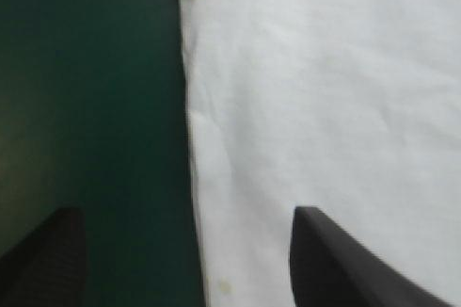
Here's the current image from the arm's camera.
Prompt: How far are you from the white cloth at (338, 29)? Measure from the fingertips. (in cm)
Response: 8.0 cm

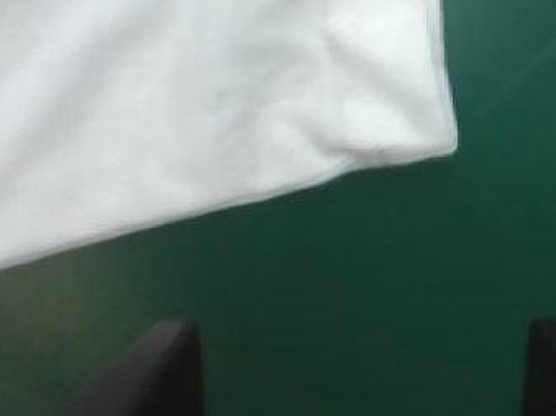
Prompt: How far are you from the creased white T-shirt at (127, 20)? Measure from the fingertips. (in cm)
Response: 8.3 cm

